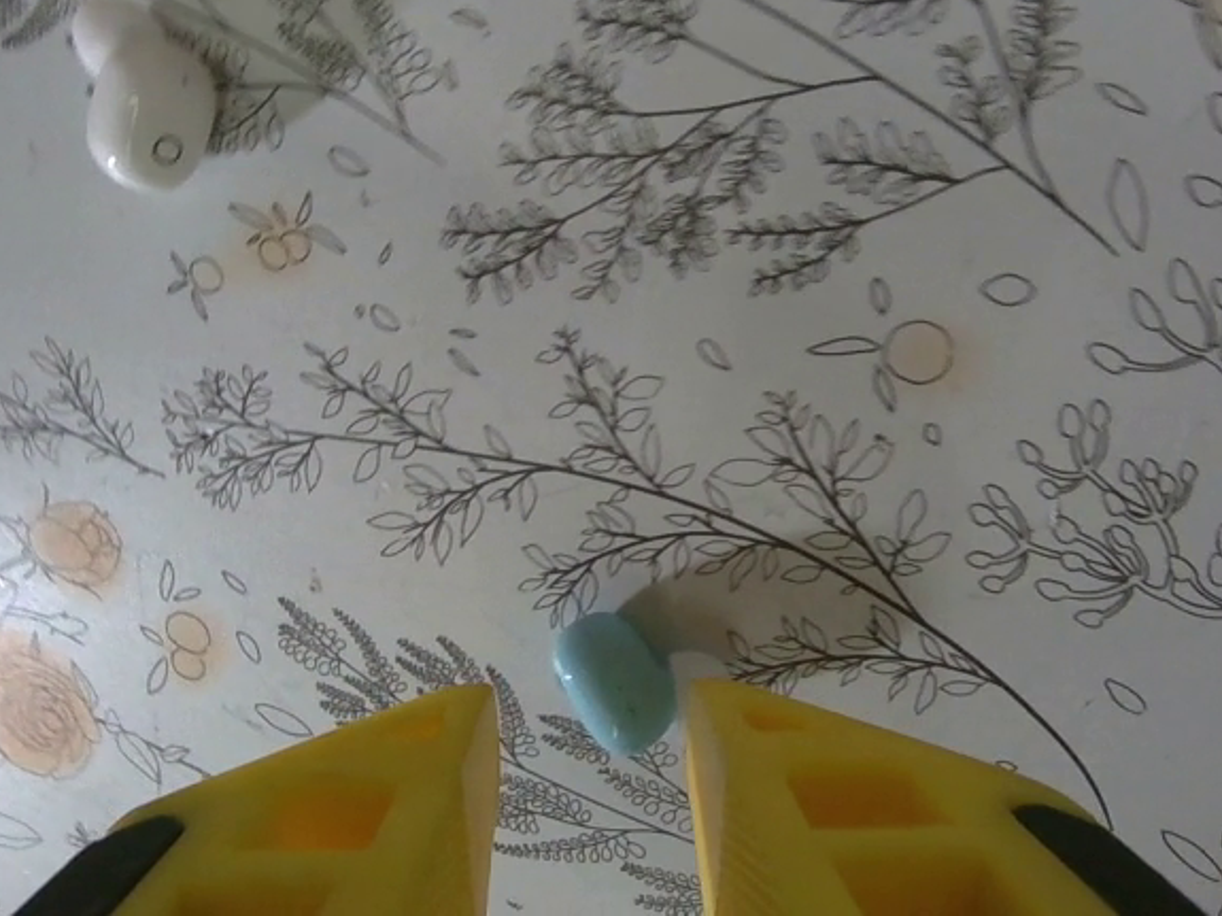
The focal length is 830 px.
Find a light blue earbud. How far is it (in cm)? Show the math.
Pixel: (613, 681)
Edges: (578, 618), (654, 741)
Span in the image = √((654 − 578)² + (741 − 618)²) = 145 px
Physical span ≈ 2.1 cm
Distance = focal length × physical span / span in the image = 830 × 2.1 / 145 = 12.0 cm
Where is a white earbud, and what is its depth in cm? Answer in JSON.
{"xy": [147, 98], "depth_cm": 11.4}
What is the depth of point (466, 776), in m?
0.074
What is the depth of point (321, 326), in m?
0.130
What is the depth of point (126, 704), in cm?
15.4
